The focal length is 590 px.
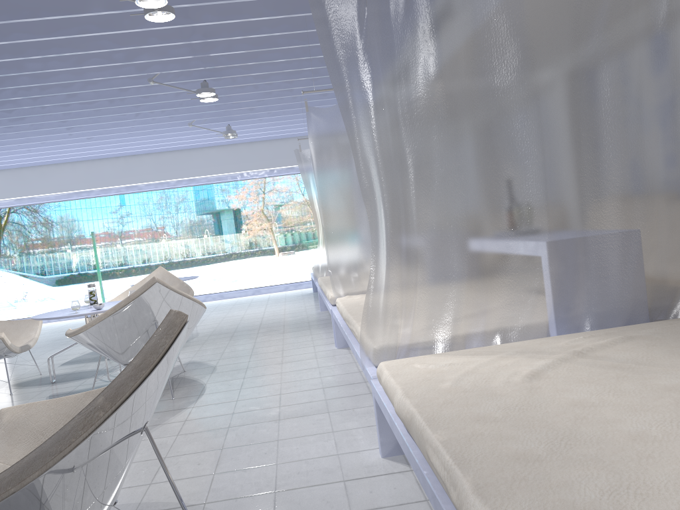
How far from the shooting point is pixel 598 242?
8.02 ft

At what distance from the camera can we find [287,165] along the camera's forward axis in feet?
31.0

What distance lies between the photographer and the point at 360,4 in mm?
2259

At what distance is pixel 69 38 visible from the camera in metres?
4.39

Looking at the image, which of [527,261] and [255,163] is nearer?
[527,261]

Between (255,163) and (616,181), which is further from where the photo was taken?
(255,163)

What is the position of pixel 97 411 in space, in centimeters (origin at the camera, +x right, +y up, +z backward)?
(-51, -33, -125)

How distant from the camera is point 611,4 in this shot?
93.7 inches

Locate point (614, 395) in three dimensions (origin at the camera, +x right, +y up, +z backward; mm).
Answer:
(701, -358, -1502)

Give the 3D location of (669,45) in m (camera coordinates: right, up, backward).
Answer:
(1.33, 0.85, -2.39)

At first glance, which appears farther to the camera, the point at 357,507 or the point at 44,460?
the point at 357,507

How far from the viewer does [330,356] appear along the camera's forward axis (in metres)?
4.25

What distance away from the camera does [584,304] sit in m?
2.44

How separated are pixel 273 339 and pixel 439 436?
4009 millimetres

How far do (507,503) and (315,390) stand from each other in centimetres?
244

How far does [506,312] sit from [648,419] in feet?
3.60

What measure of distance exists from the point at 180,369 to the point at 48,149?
5.14 metres

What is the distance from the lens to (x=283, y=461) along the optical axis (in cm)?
239

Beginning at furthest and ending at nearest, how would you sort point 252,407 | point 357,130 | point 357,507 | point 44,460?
point 252,407 > point 357,130 > point 357,507 > point 44,460

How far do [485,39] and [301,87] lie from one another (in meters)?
4.16

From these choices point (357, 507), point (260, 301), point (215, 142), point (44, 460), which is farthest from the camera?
point (215, 142)

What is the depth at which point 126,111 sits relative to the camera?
6471mm

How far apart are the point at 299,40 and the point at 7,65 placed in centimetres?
234
